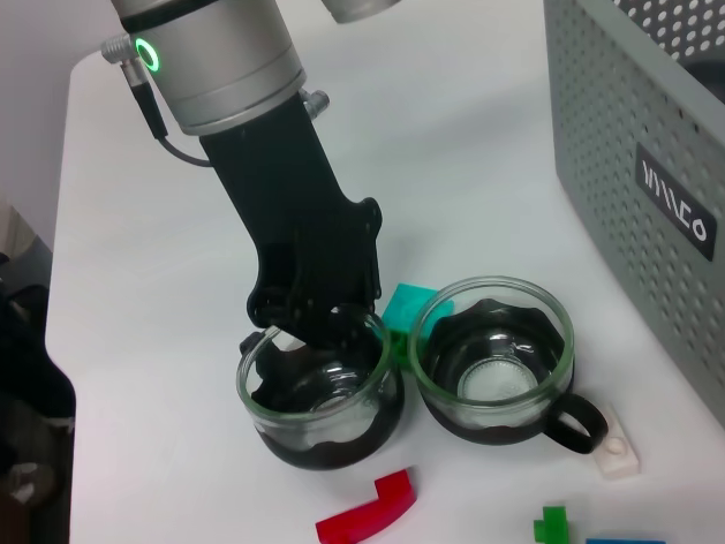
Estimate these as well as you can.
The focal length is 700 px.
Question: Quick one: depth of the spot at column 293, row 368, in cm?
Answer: 34.4 centimeters

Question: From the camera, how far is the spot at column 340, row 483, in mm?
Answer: 348 millimeters

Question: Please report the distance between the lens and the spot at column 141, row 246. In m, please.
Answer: 0.512 meters

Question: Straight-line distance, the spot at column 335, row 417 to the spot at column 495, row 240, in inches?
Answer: 6.9 inches

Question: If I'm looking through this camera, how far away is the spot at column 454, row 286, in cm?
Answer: 36.8 centimeters

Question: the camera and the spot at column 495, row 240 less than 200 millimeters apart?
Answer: no

